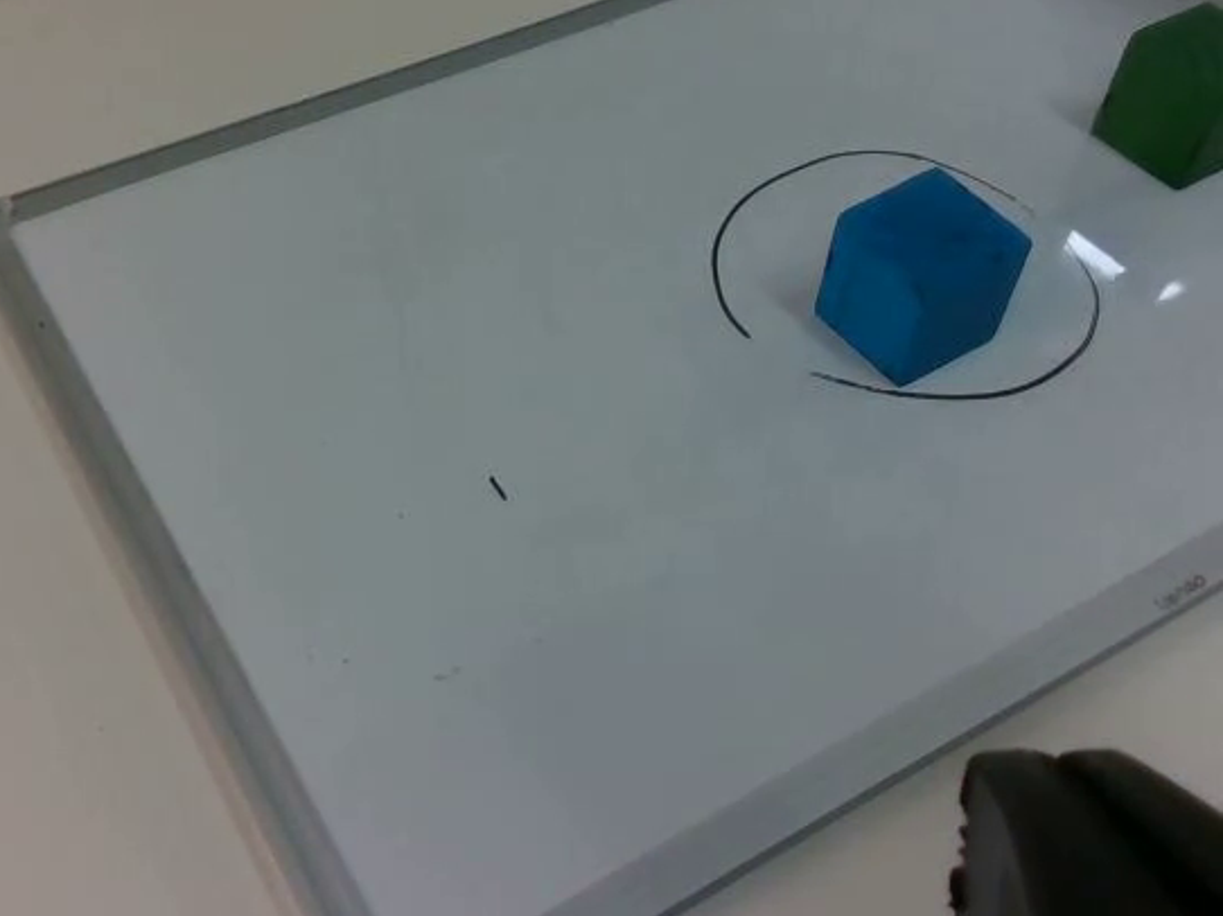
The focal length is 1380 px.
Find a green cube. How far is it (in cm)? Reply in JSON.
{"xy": [1167, 95], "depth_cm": 56.7}
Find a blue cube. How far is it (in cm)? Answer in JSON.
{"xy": [921, 276], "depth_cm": 47.6}
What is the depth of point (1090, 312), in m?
0.538
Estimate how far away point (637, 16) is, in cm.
67.2
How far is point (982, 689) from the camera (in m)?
0.431
